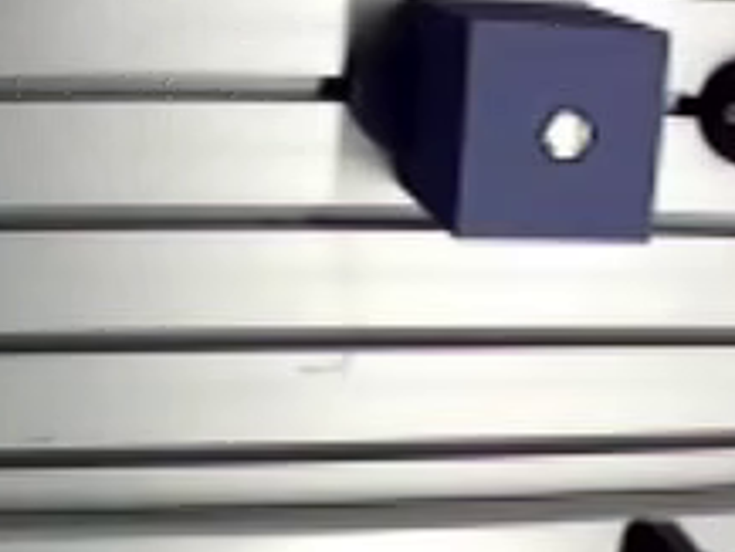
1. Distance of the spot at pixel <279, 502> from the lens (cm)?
about 53.4 centimetres
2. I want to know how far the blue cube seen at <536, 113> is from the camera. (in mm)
about 431 millimetres
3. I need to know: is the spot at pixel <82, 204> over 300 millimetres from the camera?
yes
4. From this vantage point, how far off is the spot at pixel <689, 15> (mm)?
about 511 millimetres
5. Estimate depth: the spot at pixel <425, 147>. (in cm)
about 46.1 centimetres
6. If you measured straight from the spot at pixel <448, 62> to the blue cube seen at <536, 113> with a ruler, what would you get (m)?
about 0.034 metres
